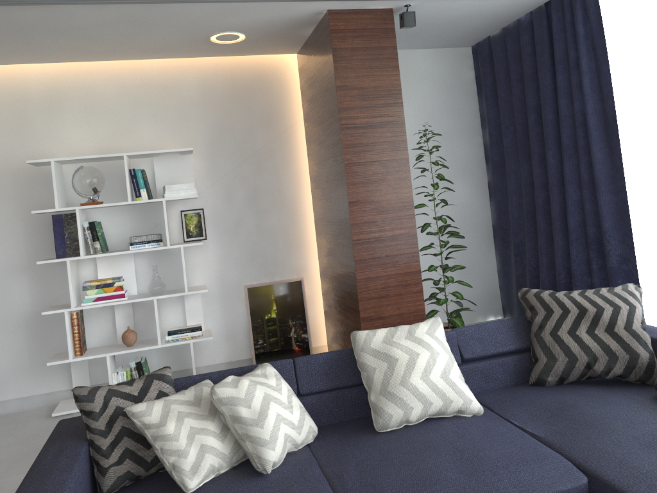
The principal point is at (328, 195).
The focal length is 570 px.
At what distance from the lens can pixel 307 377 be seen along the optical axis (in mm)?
2593

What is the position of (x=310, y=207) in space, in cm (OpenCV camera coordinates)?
(-15, 9, 481)

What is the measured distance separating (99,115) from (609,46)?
12.1 ft

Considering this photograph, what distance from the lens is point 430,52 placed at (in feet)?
16.4

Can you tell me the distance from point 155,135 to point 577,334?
3345mm

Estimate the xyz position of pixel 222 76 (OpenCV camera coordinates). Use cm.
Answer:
(-87, -98, 466)

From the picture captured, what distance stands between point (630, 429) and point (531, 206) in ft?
8.38

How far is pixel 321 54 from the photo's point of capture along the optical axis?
3957mm

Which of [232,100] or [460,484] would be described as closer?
[460,484]

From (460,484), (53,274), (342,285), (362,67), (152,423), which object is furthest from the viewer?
(53,274)

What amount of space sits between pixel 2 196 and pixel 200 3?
2206 millimetres

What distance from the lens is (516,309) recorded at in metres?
4.85

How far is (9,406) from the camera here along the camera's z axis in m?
4.18

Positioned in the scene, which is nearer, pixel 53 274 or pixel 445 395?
pixel 445 395

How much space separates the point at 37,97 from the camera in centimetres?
431

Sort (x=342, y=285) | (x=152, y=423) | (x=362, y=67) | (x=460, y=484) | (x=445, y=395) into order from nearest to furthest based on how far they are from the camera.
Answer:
(x=460, y=484) < (x=152, y=423) < (x=445, y=395) < (x=362, y=67) < (x=342, y=285)

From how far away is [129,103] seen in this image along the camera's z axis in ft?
14.7

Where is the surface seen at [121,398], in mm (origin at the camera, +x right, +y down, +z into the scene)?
(-816, 800, 2235)

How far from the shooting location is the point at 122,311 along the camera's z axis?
172 inches

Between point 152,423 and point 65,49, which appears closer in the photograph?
point 152,423

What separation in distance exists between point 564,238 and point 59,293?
380 cm

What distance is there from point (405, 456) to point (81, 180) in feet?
9.97

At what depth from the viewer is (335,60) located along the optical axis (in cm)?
369
